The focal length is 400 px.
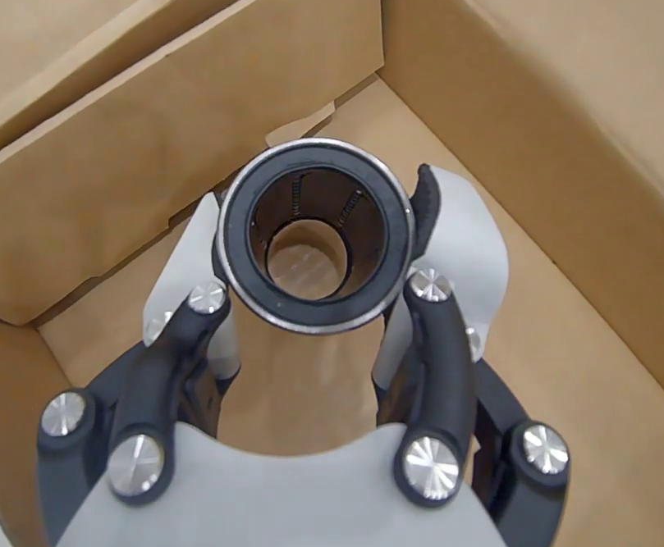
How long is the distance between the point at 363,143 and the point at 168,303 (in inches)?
4.85

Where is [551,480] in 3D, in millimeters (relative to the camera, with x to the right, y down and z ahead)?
(36, 34, 72)

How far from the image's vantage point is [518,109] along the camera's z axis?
0.439 feet

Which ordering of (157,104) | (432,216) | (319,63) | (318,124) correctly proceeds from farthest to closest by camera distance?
(318,124) > (319,63) > (157,104) > (432,216)

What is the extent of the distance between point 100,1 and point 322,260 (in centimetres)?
17.9

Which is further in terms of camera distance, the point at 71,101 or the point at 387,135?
the point at 387,135

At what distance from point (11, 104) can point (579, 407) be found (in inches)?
9.56

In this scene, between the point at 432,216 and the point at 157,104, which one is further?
the point at 157,104

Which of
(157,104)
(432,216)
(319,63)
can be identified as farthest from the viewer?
(319,63)

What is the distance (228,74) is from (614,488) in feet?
0.752

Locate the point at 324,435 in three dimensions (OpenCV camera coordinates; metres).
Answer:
(-0.004, 0.064, 0.171)

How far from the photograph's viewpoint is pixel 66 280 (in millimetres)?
154

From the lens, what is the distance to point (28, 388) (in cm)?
14.1

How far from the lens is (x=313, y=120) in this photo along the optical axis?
173 mm

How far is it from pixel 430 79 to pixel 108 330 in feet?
0.564

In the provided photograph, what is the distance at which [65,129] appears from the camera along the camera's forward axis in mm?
108

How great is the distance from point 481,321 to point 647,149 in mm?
84

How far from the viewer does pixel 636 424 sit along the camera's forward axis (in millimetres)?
182

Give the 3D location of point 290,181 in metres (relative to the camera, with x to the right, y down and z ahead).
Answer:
(-0.012, -0.025, 0.107)

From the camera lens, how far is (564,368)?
18.1 cm

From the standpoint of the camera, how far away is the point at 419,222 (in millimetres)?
105

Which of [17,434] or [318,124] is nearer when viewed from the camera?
[17,434]

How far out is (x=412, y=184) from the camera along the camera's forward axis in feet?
0.589
